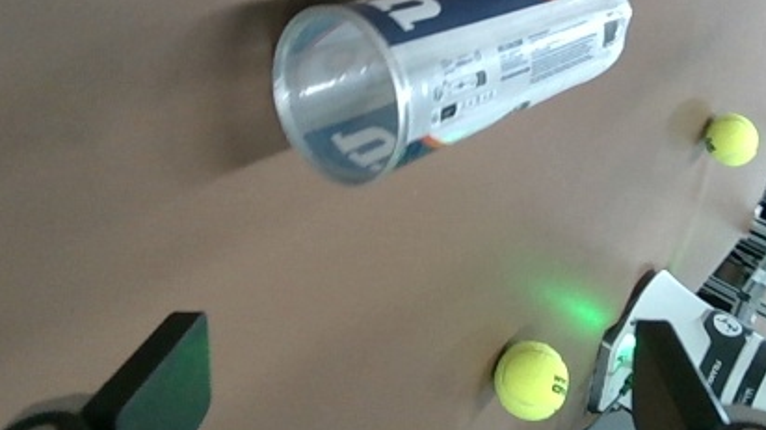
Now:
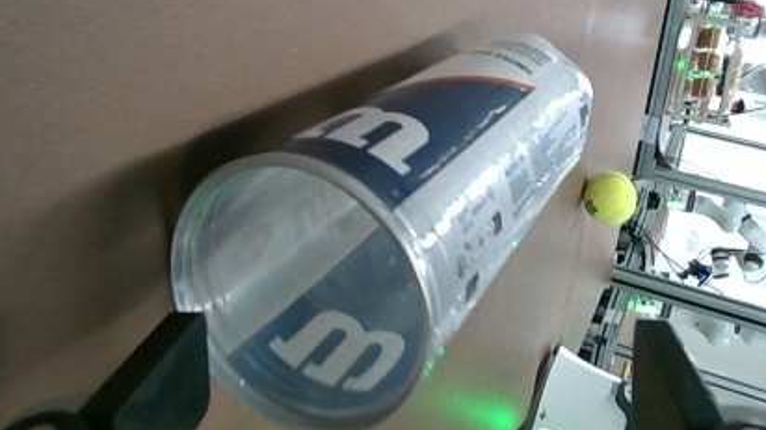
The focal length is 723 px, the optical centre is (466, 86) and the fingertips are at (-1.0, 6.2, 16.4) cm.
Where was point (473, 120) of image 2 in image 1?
[483, 9]
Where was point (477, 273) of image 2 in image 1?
[455, 105]
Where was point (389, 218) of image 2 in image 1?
[386, 54]
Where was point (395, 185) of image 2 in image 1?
[397, 35]
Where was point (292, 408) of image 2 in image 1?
[332, 171]
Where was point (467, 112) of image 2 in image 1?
[480, 4]
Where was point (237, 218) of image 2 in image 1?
[320, 49]
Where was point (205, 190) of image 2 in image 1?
[296, 23]
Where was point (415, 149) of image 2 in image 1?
[424, 18]
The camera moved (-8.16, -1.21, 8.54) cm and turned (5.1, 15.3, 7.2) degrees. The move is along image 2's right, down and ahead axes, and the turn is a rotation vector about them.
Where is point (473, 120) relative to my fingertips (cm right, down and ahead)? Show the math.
In image 1: (483, 9)
Lens distortion: small
Corrected for the turn = (483, 9) rotated by (-5.1, -15.3, -7.2) degrees = (281, 83)
Shift in x = 281 − 473 = -192 px
Pixels from centre = 281 − 466 = -185 px
Depth = (focal length × move right − pixels from centre × move ahead) / shift = (723 × (-8.16) − (-185) × 8.54) / (-192) = (-5899.68 − (-1579.9)) / (-192) = -4319.78 / (-192) = 22.5 cm
Right of the camera = (x − centre x) × depth / focal length = (473 − 466) × 22.5 / 723 = 0.2 cm
Down from the camera = (y − centre y) × depth / focal length = (120 − 86) × 22.5 / 723 = 1.1 cm
From the fingertips = (right, down, depth) − fingertips = (0.2, 1.1, 22.5) − (-1.0, 6.2, 16.4) = (1.2, -5.1, 6.1) cm
Would the fingertips close on that exact spot? no
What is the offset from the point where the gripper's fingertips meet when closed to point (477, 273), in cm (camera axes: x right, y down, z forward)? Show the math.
In image 1: (455, 105)
Lens distortion: small
Corrected for the turn = (455, 105) rotated by (-5.1, -15.3, -7.2) degrees = (263, 186)
Shift in x = 263 − 477 = -214 px
Pixels from centre = 263 − 466 = -203 px
Depth = (focal length × move right − pixels from centre × move ahead) / shift = (723 × (-8.16) − (-203) × 8.54) / (-214) = (-5899.68 − (-1733.62)) / (-214) = -4166.06 / (-214) = 19.5 cm
Right of the camera = (x − centre x) × depth / focal length = (477 − 466) × 19.5 / 723 = 0.3 cm
Down from the camera = (y − centre y) × depth / focal length = (273 − 86) × 19.5 / 723 = 5.0 cm
From the fingertips = (right, down, depth) − fingertips = (0.3, 5.0, 19.5) − (-1.0, 6.2, 16.4) = (1.3, -1.2, 3.1) cm
Would the fingertips close on that exact spot? no
